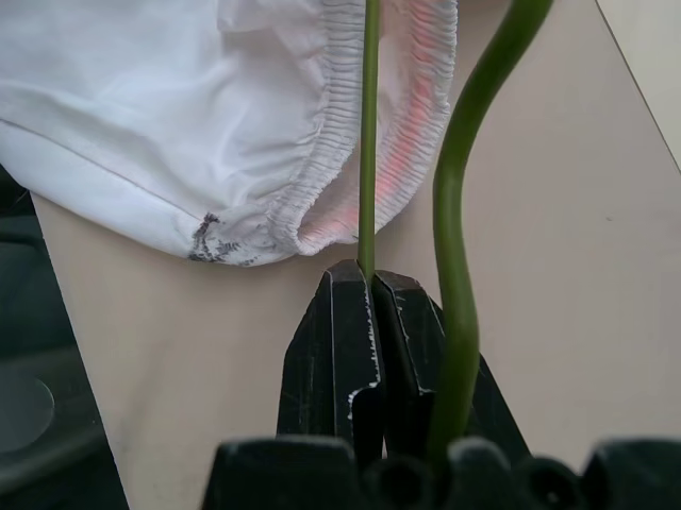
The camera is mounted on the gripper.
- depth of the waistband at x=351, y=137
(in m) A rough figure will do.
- 0.13 metres.
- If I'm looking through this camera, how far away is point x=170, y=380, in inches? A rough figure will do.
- 7 inches.
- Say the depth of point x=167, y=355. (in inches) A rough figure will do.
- 7 inches.
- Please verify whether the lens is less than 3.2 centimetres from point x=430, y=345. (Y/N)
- N.
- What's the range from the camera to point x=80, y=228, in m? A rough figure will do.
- 0.19 metres.
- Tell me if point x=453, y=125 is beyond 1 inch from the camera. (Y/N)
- Y.
